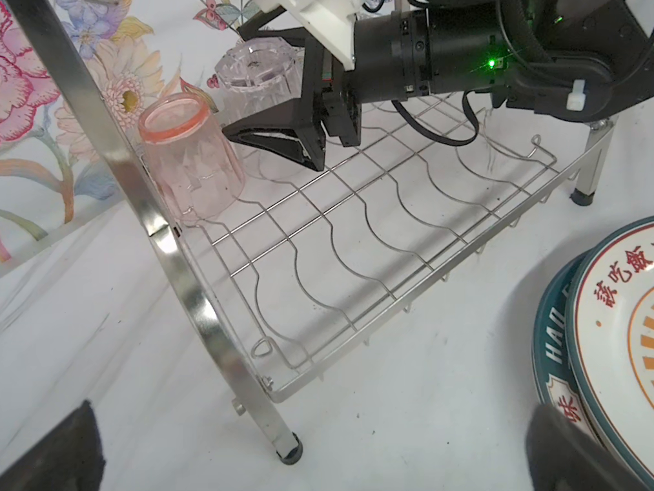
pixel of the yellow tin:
not found
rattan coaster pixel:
rattan coaster not visible
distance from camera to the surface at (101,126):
0.175 meters
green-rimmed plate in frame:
yes
